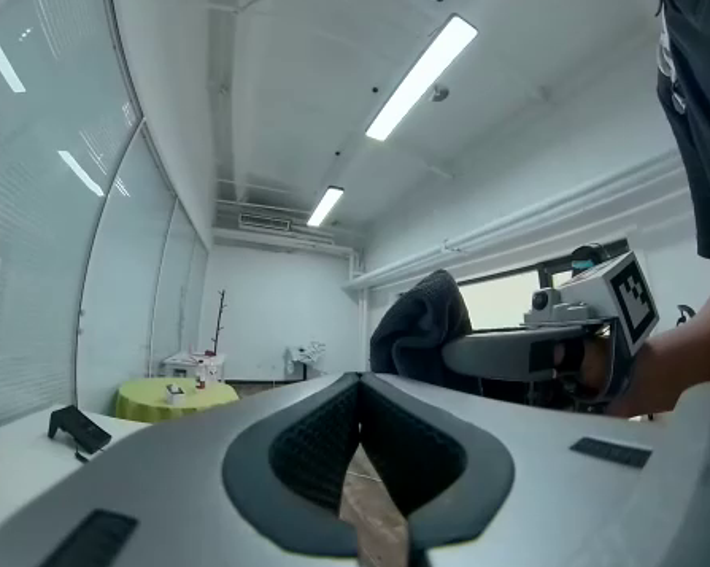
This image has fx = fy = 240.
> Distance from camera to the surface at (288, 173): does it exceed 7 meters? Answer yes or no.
No.
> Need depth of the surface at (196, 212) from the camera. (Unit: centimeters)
256.7
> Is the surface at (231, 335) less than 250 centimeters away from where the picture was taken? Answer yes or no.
No.
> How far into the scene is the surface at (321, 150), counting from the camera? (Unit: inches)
108.6
